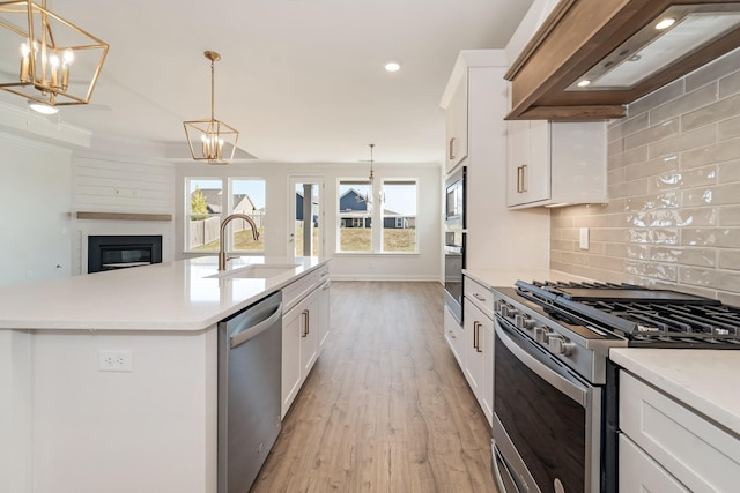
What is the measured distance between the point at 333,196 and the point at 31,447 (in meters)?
6.84

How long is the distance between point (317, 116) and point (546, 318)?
415 centimetres

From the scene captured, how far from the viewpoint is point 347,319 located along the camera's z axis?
4.45 meters

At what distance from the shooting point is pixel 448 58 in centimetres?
305

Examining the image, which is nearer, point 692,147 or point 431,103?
point 692,147

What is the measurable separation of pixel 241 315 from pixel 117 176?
6.48m

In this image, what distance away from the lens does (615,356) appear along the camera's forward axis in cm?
81

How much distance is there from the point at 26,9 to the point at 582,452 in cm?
257

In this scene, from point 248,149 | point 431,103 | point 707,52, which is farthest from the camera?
point 248,149

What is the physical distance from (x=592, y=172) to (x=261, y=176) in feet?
22.8

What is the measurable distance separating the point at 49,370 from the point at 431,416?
1.86 meters

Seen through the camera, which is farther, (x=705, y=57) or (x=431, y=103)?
(x=431, y=103)

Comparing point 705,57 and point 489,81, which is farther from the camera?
point 489,81

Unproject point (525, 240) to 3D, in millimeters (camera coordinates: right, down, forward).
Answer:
(1060, -39, 2391)

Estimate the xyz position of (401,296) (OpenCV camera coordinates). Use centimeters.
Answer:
(54, 85, 600)

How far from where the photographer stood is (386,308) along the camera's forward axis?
16.6ft

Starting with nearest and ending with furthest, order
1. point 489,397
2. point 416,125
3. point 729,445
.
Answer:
point 729,445, point 489,397, point 416,125

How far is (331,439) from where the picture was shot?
192 cm

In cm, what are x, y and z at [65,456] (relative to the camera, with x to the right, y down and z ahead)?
(-98, 68, 113)

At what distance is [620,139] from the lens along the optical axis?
171 centimetres

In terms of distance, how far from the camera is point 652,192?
148 centimetres

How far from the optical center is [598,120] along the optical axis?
178 cm

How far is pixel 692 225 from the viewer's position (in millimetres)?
1285
